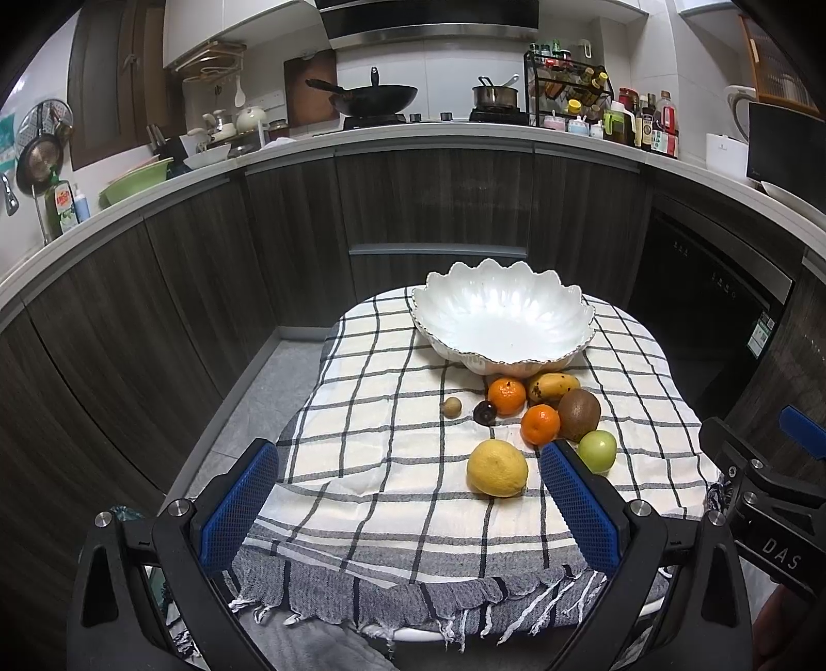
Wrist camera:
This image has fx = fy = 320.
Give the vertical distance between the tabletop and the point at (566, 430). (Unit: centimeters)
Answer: about 2.2cm
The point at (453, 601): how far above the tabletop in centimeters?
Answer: about 1.6cm
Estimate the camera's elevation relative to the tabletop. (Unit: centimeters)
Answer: about 30.4cm
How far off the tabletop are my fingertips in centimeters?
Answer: about 19.7cm
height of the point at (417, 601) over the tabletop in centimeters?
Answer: about 1.6cm
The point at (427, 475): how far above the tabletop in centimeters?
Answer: about 0.0cm
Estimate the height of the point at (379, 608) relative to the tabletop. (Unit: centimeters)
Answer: about 1.6cm
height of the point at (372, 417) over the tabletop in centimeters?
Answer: about 0.0cm
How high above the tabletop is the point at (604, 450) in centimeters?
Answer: about 3.8cm
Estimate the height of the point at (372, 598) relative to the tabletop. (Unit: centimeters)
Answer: about 1.8cm
